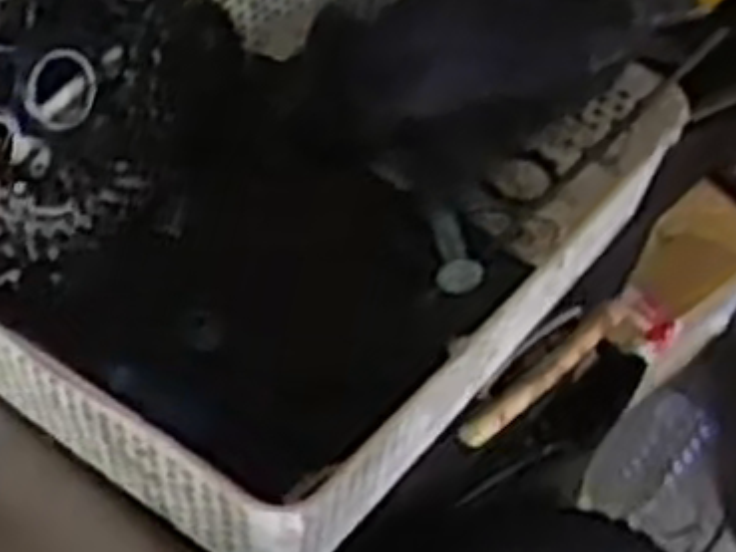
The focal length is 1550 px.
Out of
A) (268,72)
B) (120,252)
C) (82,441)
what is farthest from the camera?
(268,72)

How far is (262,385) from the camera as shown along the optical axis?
0.76m

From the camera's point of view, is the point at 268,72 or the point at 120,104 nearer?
the point at 120,104

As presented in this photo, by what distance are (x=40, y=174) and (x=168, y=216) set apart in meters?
0.07

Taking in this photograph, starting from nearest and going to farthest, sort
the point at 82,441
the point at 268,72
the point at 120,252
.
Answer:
1. the point at 82,441
2. the point at 120,252
3. the point at 268,72

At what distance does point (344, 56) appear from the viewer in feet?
2.80

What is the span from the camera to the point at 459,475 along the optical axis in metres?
0.98

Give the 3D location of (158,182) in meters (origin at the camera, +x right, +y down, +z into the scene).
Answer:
(-0.108, -0.048, 0.796)

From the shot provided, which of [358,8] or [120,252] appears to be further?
[358,8]

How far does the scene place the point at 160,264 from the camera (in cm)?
79.0

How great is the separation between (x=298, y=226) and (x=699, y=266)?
0.59 m

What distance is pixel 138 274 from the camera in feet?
2.56

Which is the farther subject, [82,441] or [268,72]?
[268,72]

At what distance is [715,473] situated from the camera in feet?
5.61

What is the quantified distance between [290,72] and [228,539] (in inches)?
11.67

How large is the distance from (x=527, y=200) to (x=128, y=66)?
9.05 inches

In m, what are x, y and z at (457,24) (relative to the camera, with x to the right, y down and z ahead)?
(0.046, -0.130, 0.804)

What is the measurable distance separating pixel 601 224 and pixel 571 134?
0.297 ft

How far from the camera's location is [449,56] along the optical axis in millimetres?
796

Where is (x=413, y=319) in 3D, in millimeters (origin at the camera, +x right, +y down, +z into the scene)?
(23, 22, 784)

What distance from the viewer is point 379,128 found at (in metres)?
0.81

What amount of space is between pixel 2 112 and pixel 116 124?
6.6 cm

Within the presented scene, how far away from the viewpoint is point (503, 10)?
2.644 ft
